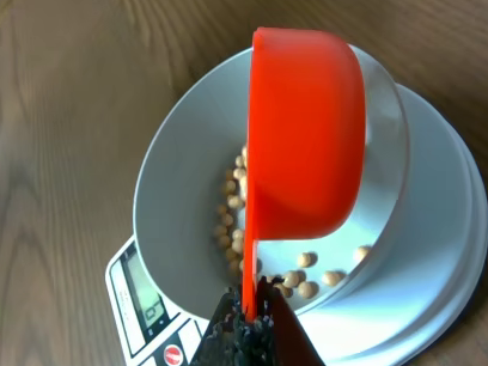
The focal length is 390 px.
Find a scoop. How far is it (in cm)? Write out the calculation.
Location: (307, 84)
Edges: (248, 173), (361, 176)
Size in pixels = sqrt((361 - 248)^2 + (176 - 173)^2) = 113 px
Real size: about 3.0 cm
Depth = focal length * real size / size in pixels = 390 * 3.0 / 113 = 10.4 cm
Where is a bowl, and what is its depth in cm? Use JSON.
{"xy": [199, 141], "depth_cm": 19.5}
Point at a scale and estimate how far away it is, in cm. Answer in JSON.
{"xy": [368, 329], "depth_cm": 14.9}
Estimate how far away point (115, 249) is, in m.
0.301
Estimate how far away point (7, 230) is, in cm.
40.4
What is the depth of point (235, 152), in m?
0.205
